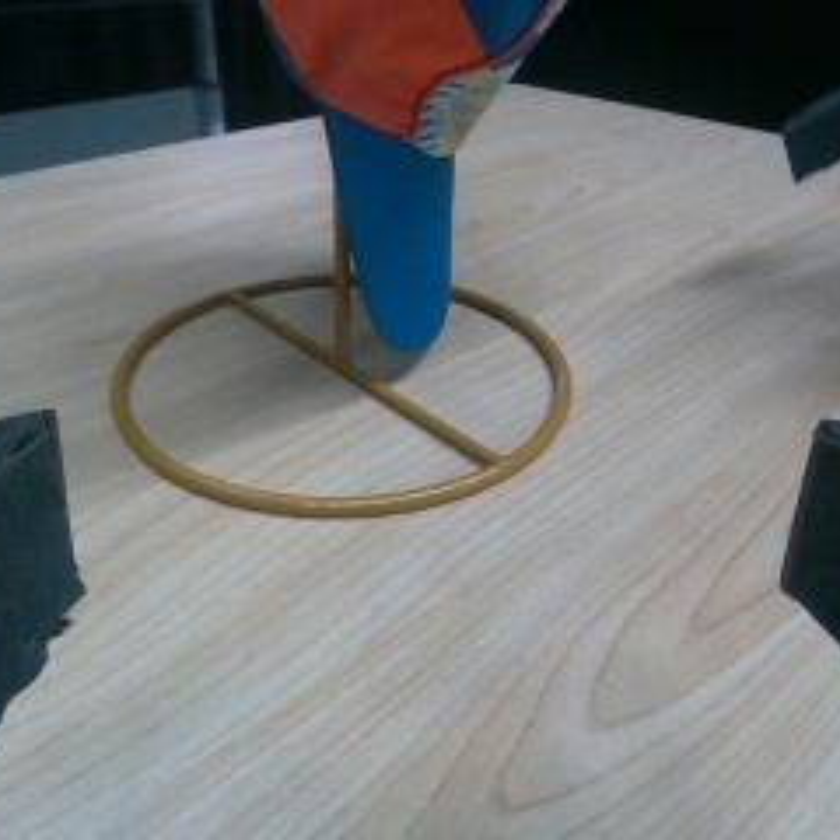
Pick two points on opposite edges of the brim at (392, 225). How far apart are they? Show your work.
True size ≈ 3.3 cm
Edges: (351, 233), (451, 216)
Apparent size = sqrt((451 - 351)^2 + (233 - 216)^2) = 101 px
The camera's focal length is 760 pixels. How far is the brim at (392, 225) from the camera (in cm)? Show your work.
Depth = focal length * true size / apparent size = 760 * 3.3 / 101 = 24.8 cm
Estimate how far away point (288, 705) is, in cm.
16.2
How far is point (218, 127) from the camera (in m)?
1.820
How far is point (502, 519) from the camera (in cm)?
21.0
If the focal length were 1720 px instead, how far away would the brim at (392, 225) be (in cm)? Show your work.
Depth = focal length * true size / apparent size = 1720 * 3.3 / 101 = 56.2 cm
